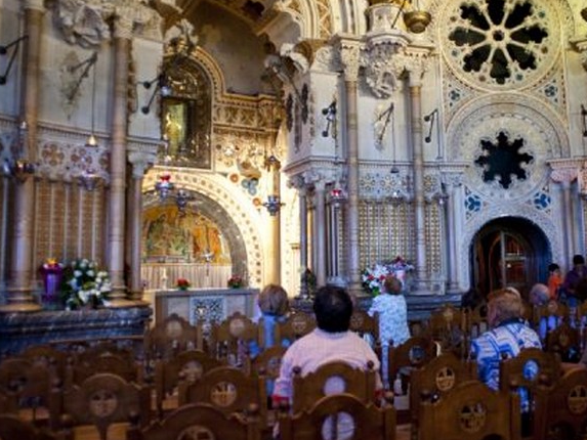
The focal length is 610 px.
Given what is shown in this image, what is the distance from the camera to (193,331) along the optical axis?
7.29m

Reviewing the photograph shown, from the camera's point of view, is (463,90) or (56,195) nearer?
(56,195)

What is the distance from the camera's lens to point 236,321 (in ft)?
25.0

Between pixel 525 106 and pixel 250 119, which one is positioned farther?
pixel 250 119

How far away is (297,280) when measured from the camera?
18.0 metres

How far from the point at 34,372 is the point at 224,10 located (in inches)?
644

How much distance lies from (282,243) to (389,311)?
10140mm

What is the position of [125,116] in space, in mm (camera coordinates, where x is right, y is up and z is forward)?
(-3014, 1907, 11573)

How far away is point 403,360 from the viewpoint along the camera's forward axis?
18.0 ft

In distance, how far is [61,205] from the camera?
11.0 m

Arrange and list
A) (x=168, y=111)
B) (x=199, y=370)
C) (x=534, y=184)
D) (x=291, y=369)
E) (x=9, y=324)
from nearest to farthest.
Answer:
(x=291, y=369)
(x=199, y=370)
(x=9, y=324)
(x=534, y=184)
(x=168, y=111)

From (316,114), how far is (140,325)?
21.0 feet

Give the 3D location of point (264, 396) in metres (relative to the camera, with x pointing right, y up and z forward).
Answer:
(-0.17, -1.09, 3.83)

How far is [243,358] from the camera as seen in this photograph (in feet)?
20.4

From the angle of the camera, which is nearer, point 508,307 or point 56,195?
point 508,307

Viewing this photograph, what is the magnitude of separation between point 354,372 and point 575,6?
48.6 feet

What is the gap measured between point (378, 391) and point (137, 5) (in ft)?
32.4

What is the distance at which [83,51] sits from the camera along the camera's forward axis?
11.3m

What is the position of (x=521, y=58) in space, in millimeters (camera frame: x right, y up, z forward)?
(6156, 4370, 15594)

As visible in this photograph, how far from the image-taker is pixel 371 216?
1448 centimetres

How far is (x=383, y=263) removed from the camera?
1420cm

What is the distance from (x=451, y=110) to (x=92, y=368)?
12169 mm

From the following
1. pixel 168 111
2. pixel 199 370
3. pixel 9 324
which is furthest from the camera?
pixel 168 111
